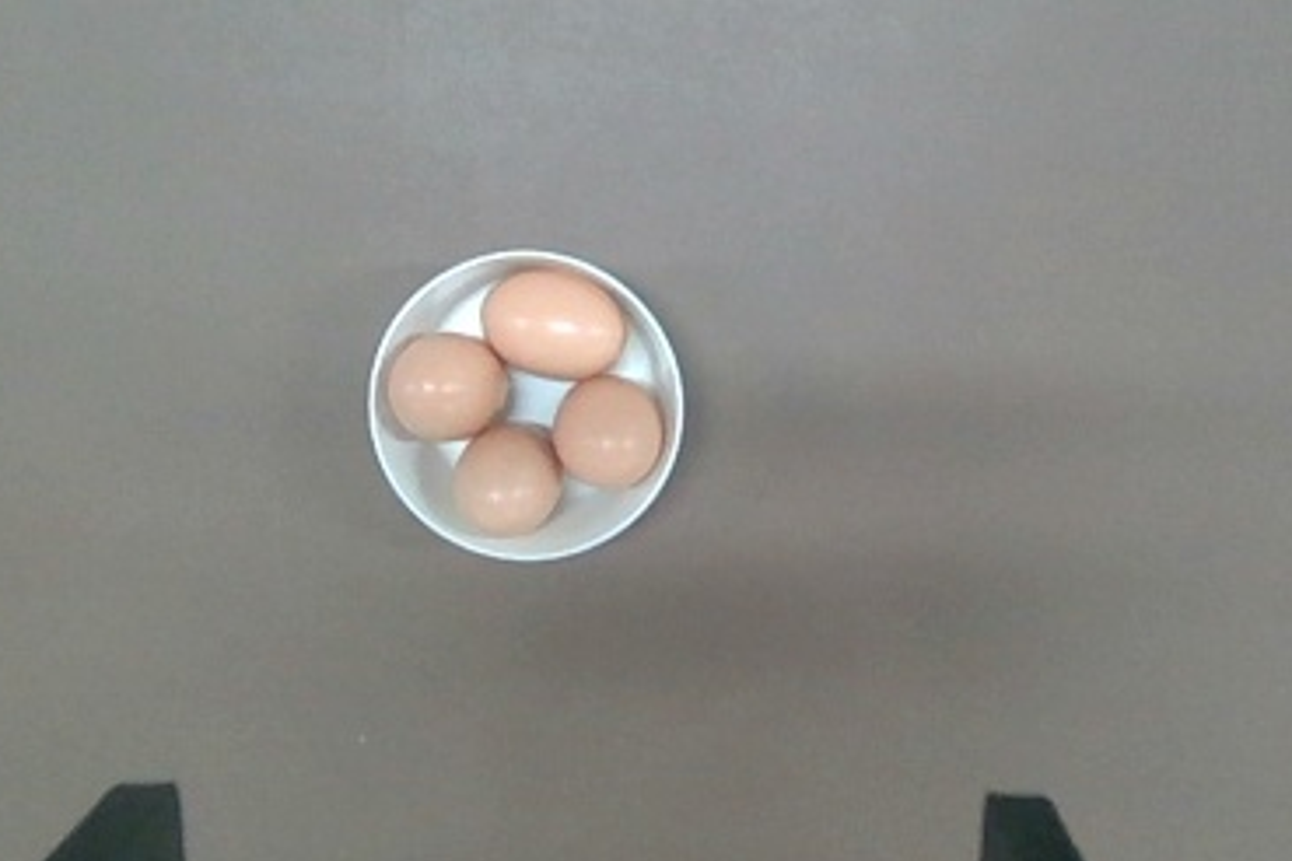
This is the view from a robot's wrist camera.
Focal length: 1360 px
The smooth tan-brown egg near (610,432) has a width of 1.6 in.
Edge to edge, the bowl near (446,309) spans 4.8 in.
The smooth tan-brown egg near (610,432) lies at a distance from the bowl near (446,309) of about 3.4 in.
